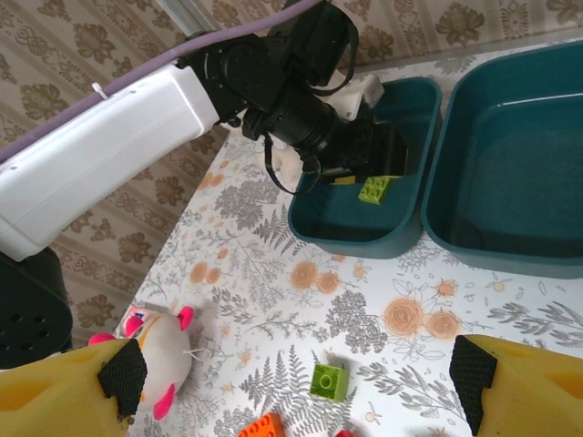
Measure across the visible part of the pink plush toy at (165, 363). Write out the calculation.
Real size ~ 12.4 cm
Opposite edges: (157, 313), (172, 404)
Size in pixels = sqrt((172 - 157)**2 + (404 - 313)**2) = 92 px
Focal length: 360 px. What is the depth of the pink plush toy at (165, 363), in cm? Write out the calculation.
Depth = focal length * real size / size in pixels = 360 * 12.4 / 92 = 48.5 cm
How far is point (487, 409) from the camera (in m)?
0.079
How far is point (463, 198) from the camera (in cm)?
40.2
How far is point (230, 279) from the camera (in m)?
0.555
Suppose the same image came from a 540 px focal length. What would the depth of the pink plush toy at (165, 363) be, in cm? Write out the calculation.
Depth = focal length * real size / size in pixels = 540 * 12.4 / 92 = 72.8 cm
